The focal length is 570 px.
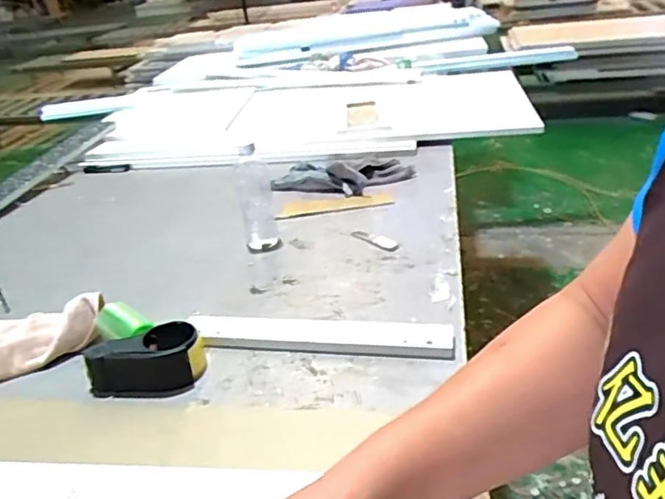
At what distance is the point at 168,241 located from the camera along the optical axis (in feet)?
3.521

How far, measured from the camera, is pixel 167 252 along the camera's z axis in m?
1.034

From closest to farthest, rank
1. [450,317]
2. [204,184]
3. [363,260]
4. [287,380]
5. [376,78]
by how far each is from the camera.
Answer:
[287,380]
[450,317]
[363,260]
[204,184]
[376,78]

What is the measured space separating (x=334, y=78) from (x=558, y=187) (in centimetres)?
132.6

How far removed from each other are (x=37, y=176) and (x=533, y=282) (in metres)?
1.613

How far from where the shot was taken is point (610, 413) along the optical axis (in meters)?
0.238

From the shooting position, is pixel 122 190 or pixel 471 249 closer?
pixel 122 190

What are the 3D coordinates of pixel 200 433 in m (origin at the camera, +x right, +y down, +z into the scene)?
(-0.156, 0.217, 0.669)

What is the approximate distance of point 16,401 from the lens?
0.723 m

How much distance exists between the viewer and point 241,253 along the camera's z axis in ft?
3.398

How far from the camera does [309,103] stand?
1794 mm

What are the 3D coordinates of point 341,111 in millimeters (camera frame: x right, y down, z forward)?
(26, -432, 1811)

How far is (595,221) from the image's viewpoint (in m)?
2.276

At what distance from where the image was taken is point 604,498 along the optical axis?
0.777 ft

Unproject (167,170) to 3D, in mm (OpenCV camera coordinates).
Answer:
(-409, -196, 1398)

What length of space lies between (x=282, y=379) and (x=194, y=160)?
31.85 inches

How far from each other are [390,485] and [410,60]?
1748 mm

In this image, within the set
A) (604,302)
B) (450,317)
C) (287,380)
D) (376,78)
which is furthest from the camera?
(376,78)

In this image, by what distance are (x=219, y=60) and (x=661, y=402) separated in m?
1.996

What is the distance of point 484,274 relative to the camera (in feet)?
6.965

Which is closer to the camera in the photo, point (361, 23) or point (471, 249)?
point (471, 249)

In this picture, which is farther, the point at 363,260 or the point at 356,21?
the point at 356,21

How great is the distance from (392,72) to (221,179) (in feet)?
2.483
